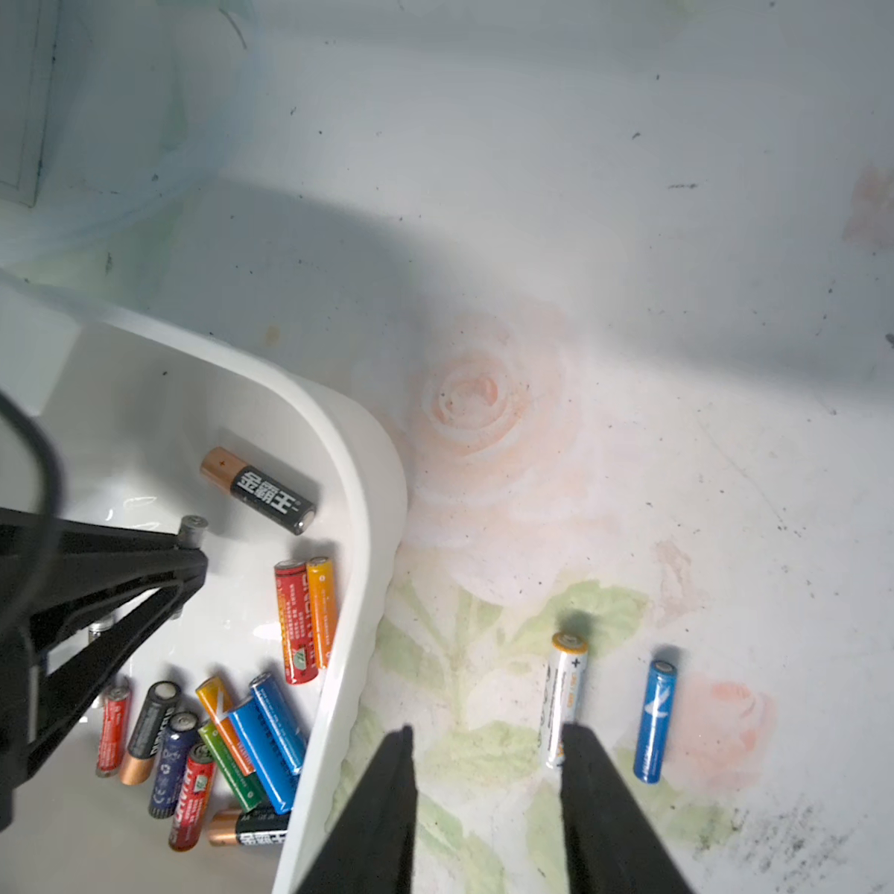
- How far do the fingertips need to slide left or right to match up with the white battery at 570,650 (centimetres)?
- 3.6cm right.
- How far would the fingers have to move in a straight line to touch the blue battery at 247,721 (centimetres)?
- Around 17.6cm.
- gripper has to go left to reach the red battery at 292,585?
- Yes.
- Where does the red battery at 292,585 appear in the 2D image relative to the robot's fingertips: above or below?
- Above.
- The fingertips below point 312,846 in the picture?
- No.
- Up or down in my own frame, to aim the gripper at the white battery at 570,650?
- Down.
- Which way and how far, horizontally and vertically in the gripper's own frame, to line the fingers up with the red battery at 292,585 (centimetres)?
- 7.8cm left, then 5.2cm down.
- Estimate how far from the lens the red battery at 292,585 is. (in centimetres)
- Around 21.3cm.
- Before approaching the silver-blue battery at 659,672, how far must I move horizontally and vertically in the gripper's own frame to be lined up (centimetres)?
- 6.9cm right, then 6.4cm down.
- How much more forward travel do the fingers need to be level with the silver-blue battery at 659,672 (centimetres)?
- Around 7.4cm.
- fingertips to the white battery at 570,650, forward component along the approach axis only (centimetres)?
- Around 7.8cm.
